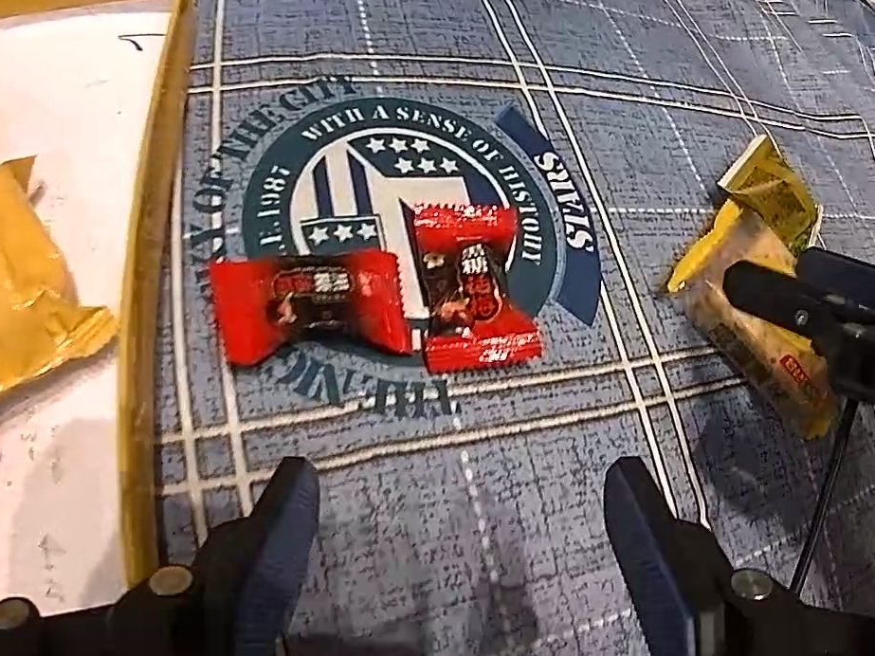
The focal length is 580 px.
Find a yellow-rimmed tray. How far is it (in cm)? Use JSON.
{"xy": [66, 45], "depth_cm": 19.3}
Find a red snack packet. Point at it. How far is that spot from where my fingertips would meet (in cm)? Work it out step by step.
Where the fingertips would meet: at (457, 475), depth ≈ 13.1 cm
Red snack packet: at (266, 302), depth ≈ 16.6 cm
Ahead = object depth - fingertip depth = 16.6 - 13.1 = 3.5 cm
Right of the fingertips ≈ -5.6 cm
Down from the fingertips ≈ -4.1 cm
Total distance = √(ahead² + right² + down²) = √(3.5² + (-5.6)² + (-4.1)²) = 7.8 cm
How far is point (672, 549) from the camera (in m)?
0.080
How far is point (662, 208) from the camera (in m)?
0.250
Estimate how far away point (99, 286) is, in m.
0.161
